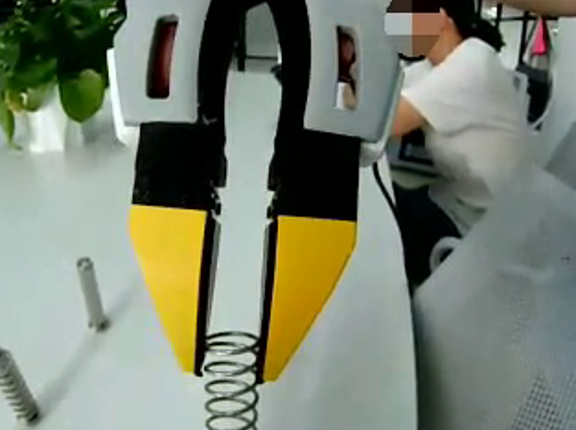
additional distance point [297, 379] beyond point [183, 423] - 0.043 m
depth reading for point [67, 298] - 0.277 m
lens-to-point [17, 61] distance - 0.470 m
